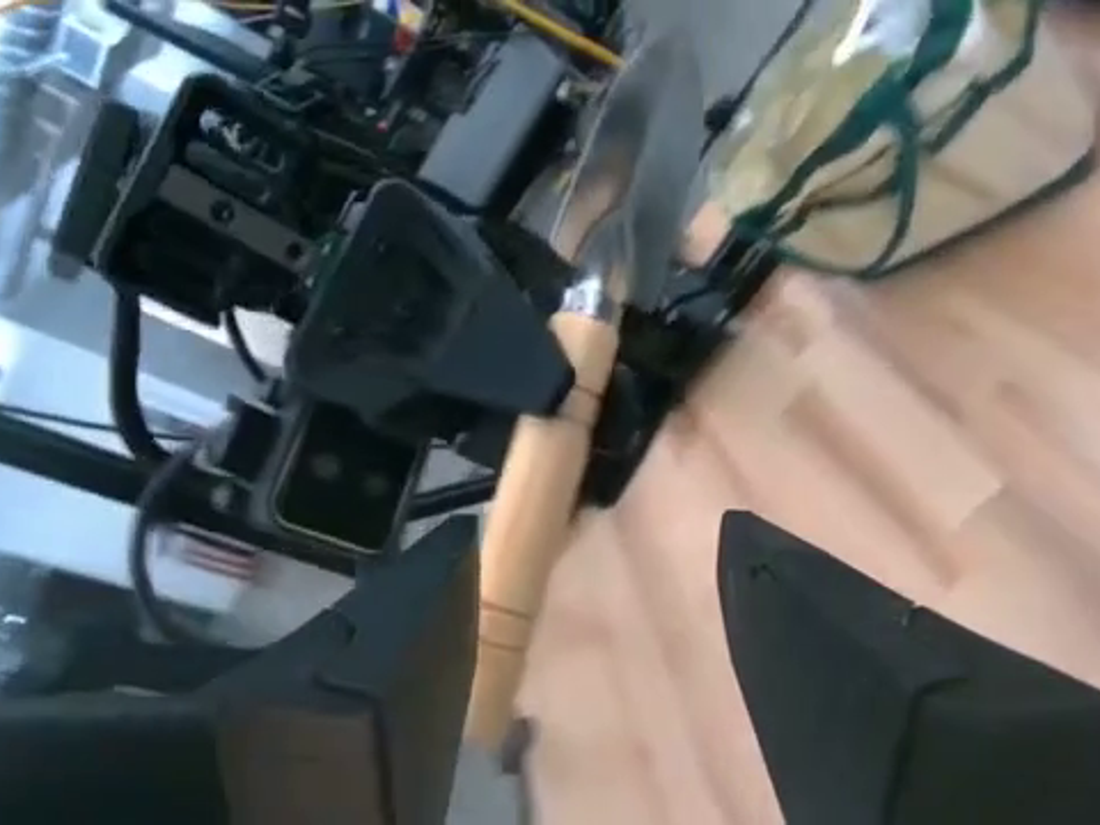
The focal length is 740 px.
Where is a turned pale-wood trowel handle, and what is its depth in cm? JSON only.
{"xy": [525, 535], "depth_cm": 15.1}
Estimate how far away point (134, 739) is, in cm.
3.4
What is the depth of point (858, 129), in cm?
42.0
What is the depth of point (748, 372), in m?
0.638
